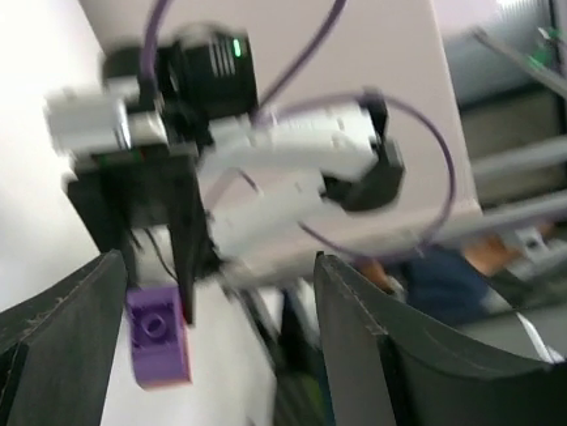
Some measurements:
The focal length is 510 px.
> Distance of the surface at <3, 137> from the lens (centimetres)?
56.1 cm.
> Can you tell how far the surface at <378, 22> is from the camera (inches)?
34.6 in.
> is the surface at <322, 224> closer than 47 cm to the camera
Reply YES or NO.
NO.
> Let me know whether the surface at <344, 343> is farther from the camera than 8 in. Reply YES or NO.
NO.
